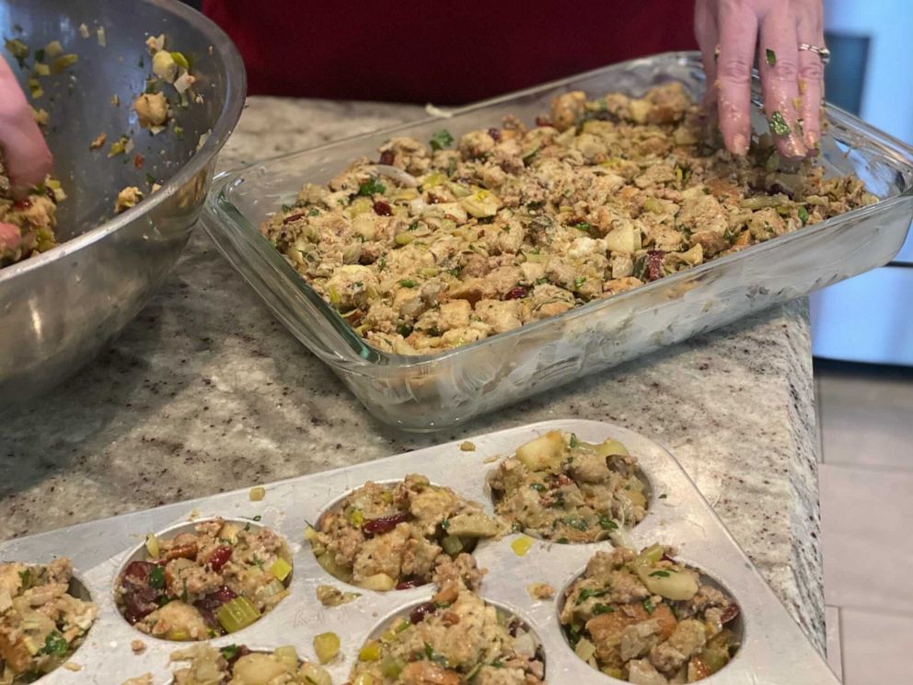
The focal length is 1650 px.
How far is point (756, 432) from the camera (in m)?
0.93
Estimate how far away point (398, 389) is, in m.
0.89
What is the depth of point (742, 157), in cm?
108.7
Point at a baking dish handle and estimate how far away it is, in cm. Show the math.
Pixel: (280, 284)
Edge pixels: (206, 200), (355, 365)
Span in the image = sqrt((355 - 206)^2 + (365 - 200)^2) = 222 px
Actual span: about 13.0 cm
Distance from the camera = focal length * actual span / span in the image = 1650 * 13.0 / 222 = 96.6 cm
